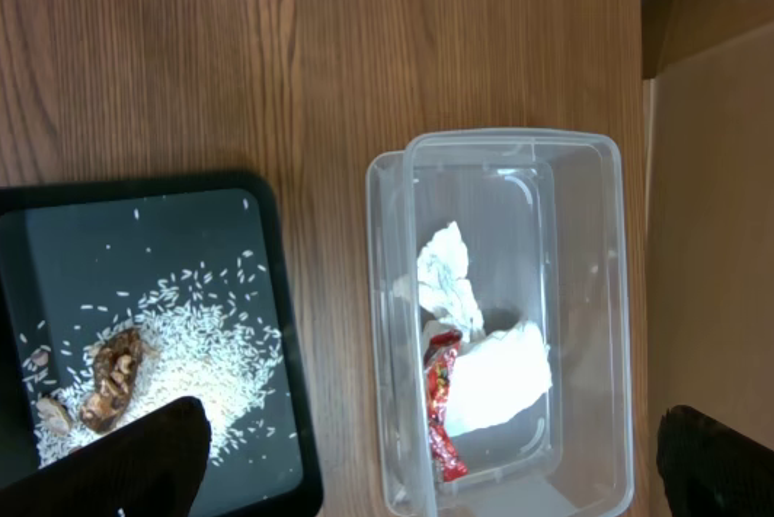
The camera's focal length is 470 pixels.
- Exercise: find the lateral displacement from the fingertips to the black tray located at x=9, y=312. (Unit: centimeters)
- Left by 28 cm.
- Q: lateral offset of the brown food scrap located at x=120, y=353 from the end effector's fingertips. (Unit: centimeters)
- Left by 22 cm.
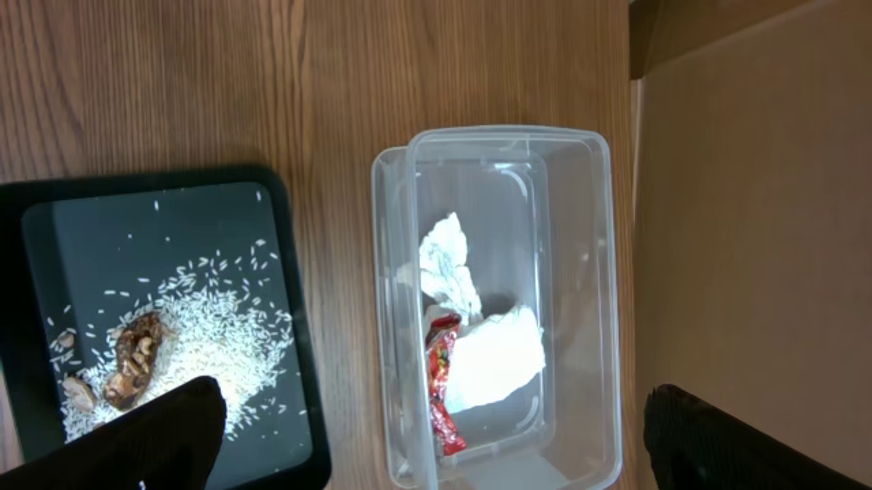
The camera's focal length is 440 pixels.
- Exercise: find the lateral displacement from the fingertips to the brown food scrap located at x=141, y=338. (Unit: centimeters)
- Left by 22 cm.
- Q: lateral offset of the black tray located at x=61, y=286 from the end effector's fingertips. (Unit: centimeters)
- Left by 27 cm.
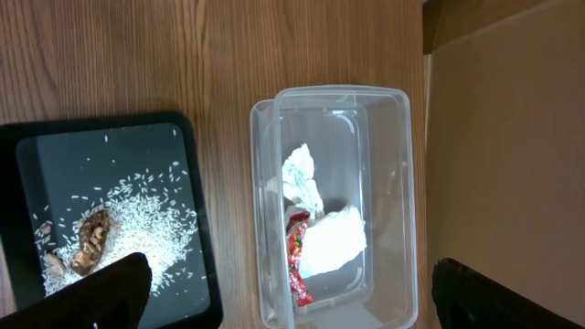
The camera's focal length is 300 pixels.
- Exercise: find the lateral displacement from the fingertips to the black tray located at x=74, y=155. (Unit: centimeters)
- Left by 24 cm.
